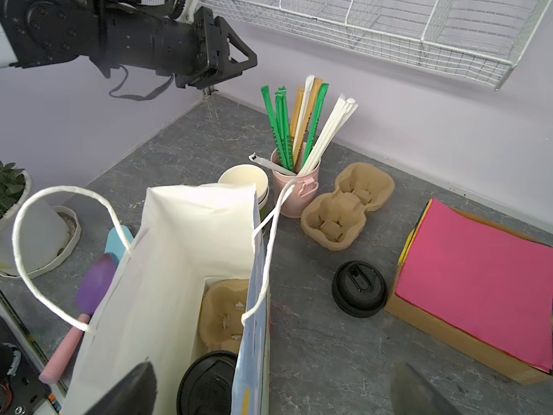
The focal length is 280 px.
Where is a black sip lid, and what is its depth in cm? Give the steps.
Pixel: (359, 282)
Edges: (347, 313), (371, 265)
Span in the image = √((371 - 347)² + (313 - 265)²) = 54 px
Physical span ≈ 8.7 cm
Distance from the camera = focal length · physical span / span in the image = 280 · 8.7 / 54 = 45.1 cm
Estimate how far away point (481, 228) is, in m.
0.479
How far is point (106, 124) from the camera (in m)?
0.736
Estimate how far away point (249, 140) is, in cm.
74.6
